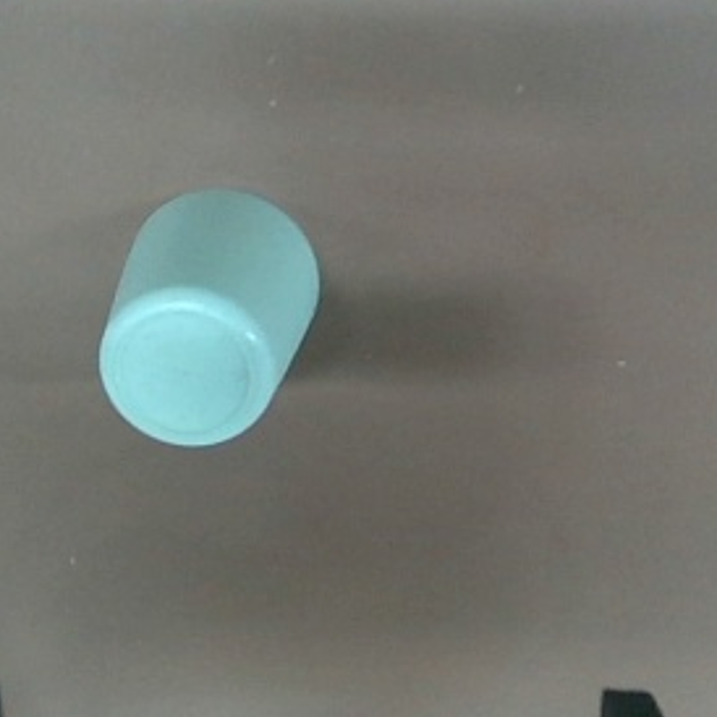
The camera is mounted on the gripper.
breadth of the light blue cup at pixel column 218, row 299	6.3 centimetres
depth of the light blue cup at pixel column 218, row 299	31.5 centimetres
